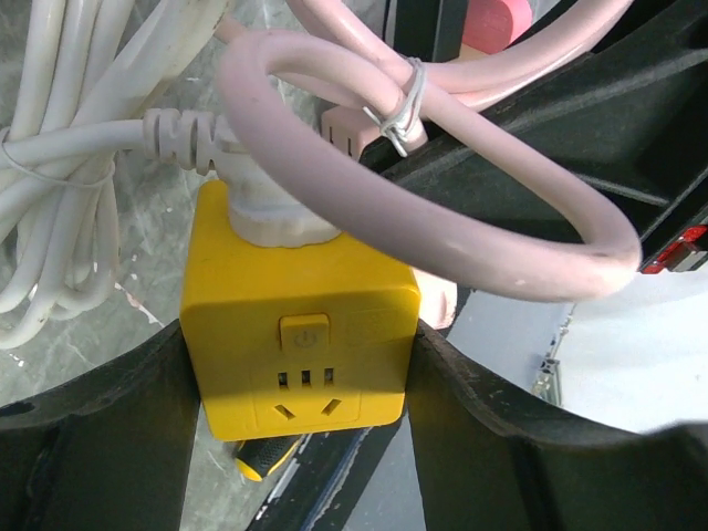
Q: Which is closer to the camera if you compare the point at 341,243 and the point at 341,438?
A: the point at 341,243
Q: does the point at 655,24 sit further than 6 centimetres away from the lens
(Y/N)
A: Y
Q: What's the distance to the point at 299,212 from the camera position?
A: ~11.3 centimetres
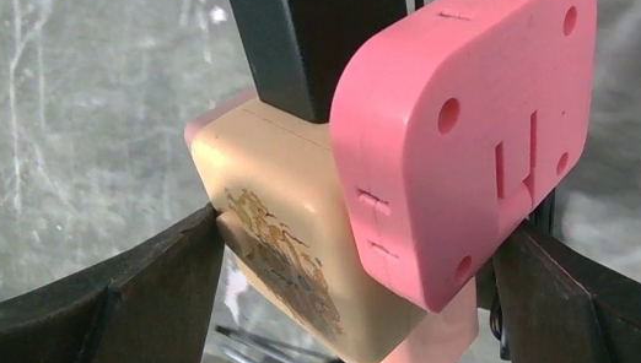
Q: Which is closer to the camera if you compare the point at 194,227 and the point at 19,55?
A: the point at 194,227
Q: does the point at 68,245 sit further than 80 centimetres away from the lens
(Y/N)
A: N
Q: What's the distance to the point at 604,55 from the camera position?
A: ~13.9 centimetres
